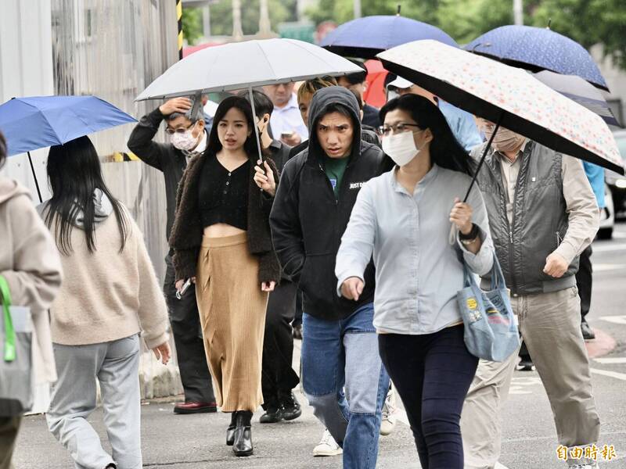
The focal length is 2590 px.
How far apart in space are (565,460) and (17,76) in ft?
18.6

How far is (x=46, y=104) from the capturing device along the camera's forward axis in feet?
40.0

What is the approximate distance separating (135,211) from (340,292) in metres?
8.75

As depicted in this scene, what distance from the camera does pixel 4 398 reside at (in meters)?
8.11

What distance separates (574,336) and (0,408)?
4.87 metres

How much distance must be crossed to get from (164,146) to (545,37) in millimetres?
2823

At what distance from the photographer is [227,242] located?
48.7 feet

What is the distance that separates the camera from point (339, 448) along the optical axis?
48.5ft

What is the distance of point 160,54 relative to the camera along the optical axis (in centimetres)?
1900

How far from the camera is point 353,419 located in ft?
39.6

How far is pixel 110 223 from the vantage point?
11.9m

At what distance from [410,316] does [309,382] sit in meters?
2.36

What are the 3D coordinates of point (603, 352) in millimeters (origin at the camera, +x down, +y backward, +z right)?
(1006, -22016, 2468)

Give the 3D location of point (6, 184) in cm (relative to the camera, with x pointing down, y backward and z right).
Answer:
(-16, -846, -100)

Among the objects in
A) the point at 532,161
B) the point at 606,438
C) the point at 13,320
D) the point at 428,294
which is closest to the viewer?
the point at 13,320

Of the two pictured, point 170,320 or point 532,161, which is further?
point 170,320

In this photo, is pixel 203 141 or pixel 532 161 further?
pixel 203 141

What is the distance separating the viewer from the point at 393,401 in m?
16.0

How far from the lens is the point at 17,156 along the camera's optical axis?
17.2 m

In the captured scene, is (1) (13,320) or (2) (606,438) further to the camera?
(2) (606,438)

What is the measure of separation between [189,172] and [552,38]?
369 cm

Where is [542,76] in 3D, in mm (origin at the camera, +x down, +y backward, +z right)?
(-940, -15461, 1369)

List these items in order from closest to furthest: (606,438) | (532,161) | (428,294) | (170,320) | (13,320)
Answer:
(13,320), (428,294), (532,161), (606,438), (170,320)
